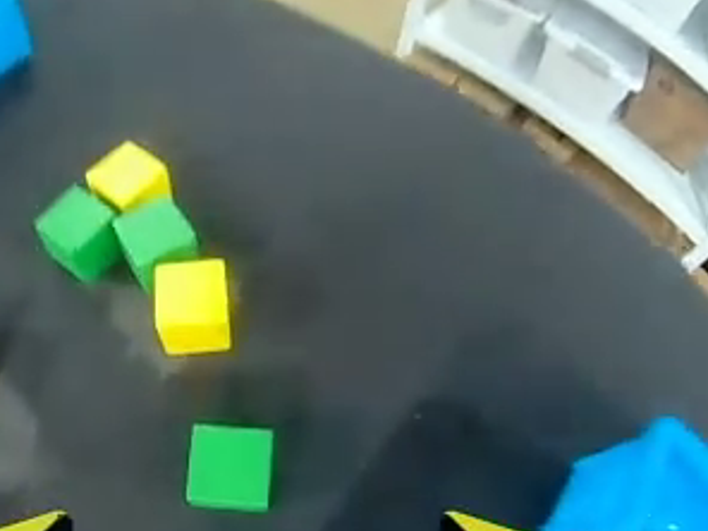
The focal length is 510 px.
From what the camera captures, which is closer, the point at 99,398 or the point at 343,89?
the point at 99,398

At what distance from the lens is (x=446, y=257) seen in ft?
0.879

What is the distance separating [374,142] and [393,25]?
152.3 centimetres

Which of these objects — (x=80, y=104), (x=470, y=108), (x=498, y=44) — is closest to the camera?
(x=80, y=104)

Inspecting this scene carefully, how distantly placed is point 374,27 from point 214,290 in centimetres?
162.3

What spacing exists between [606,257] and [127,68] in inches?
13.42

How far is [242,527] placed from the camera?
0.180 metres

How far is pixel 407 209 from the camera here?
0.280 m

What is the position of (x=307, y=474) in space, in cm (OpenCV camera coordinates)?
(-1.8, 8.7, 19.7)

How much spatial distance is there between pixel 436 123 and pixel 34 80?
28.5 centimetres

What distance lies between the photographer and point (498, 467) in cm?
21.3

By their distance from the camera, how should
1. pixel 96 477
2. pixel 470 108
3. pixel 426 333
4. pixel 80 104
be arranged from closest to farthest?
pixel 96 477 → pixel 426 333 → pixel 80 104 → pixel 470 108

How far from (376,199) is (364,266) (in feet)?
0.148

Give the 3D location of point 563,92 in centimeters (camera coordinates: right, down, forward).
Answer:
(60.2, -50.6, 129.9)

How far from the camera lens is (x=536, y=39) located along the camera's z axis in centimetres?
128.9

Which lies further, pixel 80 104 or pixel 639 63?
pixel 639 63

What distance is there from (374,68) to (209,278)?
0.219m

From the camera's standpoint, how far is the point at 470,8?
1280 millimetres

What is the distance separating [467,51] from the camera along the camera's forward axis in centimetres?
137.7

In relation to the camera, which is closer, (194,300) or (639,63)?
(194,300)

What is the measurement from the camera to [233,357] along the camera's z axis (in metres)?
0.218

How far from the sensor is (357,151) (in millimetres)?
297

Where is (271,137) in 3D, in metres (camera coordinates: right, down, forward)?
(-0.047, -0.077, 0.293)
